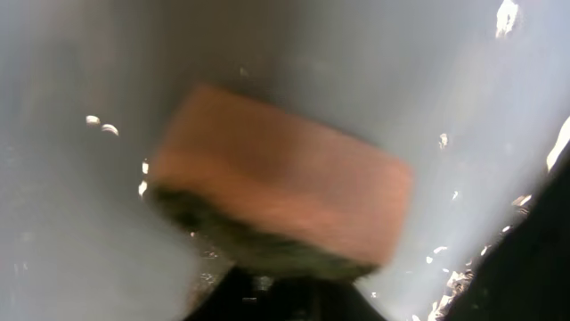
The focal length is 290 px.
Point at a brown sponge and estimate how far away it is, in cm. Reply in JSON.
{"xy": [276, 183], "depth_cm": 7.1}
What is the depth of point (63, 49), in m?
0.068
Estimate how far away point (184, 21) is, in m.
0.065
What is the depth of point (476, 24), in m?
0.067
